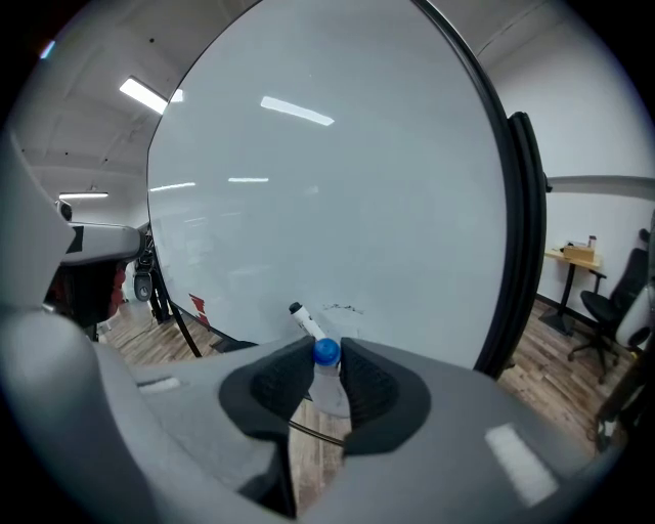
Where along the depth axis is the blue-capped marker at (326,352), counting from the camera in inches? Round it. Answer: 4 inches
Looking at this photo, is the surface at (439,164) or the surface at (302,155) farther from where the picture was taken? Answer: the surface at (302,155)
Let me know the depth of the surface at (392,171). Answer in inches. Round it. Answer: 5 inches
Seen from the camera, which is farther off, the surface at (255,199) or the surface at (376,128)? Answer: the surface at (255,199)
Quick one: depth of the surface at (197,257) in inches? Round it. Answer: 12 inches
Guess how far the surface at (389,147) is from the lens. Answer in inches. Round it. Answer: 5 inches
